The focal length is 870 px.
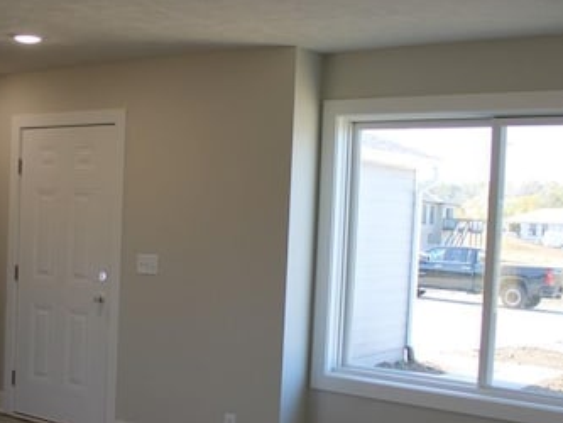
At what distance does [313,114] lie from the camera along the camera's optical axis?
5.17 m

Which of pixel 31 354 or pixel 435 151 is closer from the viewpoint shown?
pixel 435 151

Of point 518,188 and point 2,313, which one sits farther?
point 2,313

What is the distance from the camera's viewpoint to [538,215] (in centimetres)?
478

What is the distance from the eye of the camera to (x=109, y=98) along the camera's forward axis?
5710 mm

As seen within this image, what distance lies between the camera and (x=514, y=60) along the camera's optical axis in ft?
15.4

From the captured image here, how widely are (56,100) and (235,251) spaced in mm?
1859

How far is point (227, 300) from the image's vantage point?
16.9 feet

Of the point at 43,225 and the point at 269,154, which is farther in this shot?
the point at 43,225

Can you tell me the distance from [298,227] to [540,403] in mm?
1593

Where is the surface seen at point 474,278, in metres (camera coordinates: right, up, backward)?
(1.06, -0.37, -4.95)

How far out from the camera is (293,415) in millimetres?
5081

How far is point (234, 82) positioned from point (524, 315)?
2.09 metres

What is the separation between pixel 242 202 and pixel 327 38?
3.44ft

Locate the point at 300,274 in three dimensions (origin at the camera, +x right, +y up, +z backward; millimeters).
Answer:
(105, -369, -5082)

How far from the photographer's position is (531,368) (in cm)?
475

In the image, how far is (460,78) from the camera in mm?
4834

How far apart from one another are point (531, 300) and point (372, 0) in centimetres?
189

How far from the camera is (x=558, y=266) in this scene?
473 cm

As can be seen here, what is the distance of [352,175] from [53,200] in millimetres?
2160

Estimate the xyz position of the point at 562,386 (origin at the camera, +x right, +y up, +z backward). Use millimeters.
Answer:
(1446, -912, -4651)
